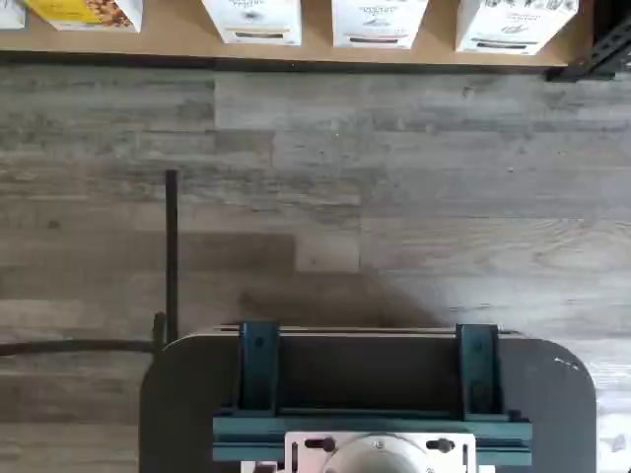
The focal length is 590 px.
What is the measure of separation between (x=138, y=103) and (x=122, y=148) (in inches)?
3.11

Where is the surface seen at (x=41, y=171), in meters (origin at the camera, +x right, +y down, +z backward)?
(-0.477, -0.127, -1.011)

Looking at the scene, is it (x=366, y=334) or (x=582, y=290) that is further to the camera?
(x=582, y=290)

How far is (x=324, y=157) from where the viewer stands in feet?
3.273

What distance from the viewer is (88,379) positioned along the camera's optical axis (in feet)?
3.338

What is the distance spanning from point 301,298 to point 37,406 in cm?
48.6

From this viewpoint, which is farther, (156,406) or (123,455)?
(123,455)

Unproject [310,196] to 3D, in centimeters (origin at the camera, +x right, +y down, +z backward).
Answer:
(-2.4, -8.6, -99.9)

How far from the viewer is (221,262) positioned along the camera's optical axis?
100.6 centimetres

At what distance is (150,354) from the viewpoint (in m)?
1.013

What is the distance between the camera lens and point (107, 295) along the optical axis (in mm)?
1013

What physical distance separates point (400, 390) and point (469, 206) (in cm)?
44.4

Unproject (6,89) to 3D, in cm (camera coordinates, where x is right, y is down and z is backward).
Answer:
(-53.6, -26.6, -100.8)

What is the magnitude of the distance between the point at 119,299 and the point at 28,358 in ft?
0.613

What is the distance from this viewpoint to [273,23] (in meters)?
0.837

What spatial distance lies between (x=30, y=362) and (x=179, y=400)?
522 mm

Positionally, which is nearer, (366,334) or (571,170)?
(366,334)

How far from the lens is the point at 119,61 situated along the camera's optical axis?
978 millimetres

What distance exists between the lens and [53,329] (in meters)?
1.017

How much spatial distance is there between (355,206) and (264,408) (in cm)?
48.5

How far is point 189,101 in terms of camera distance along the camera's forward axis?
1.003 meters
